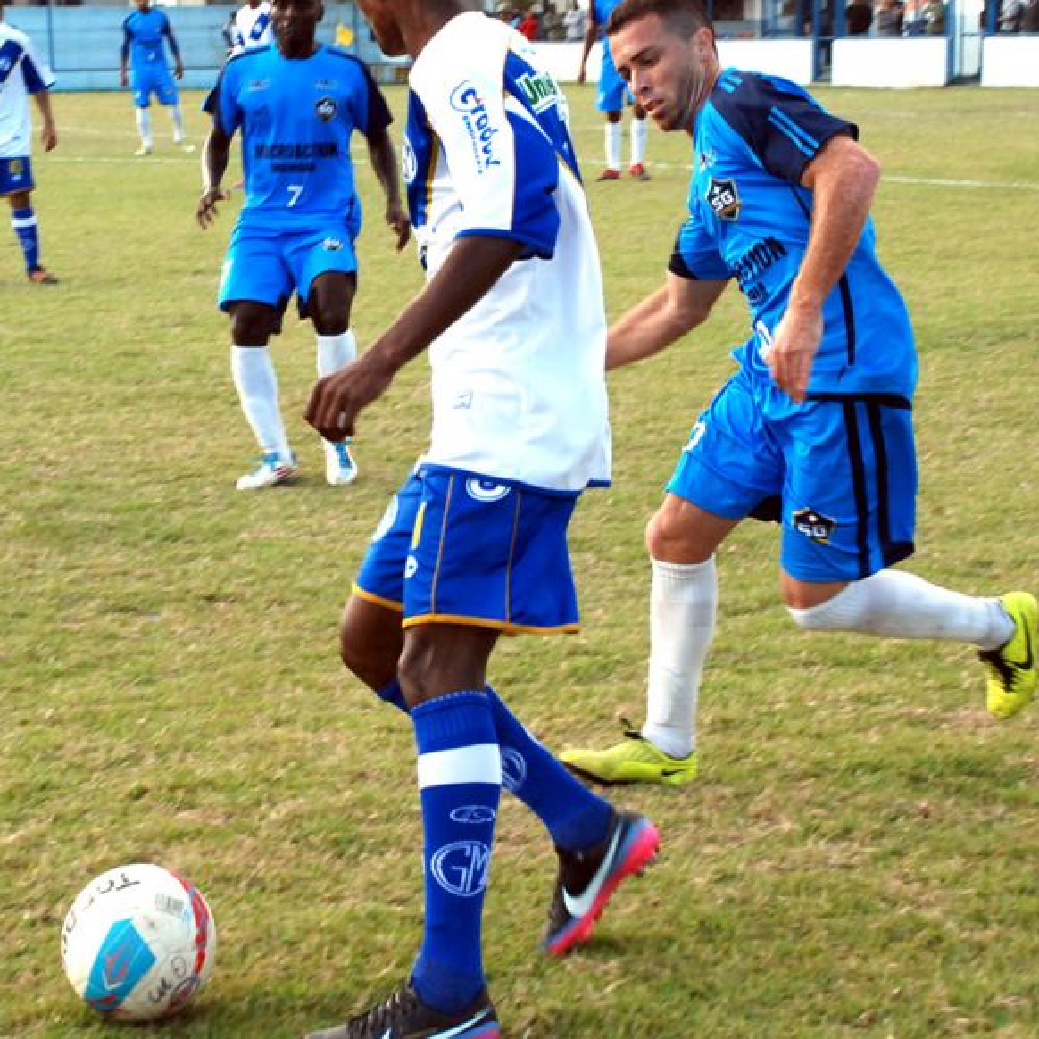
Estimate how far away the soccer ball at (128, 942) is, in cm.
343.0
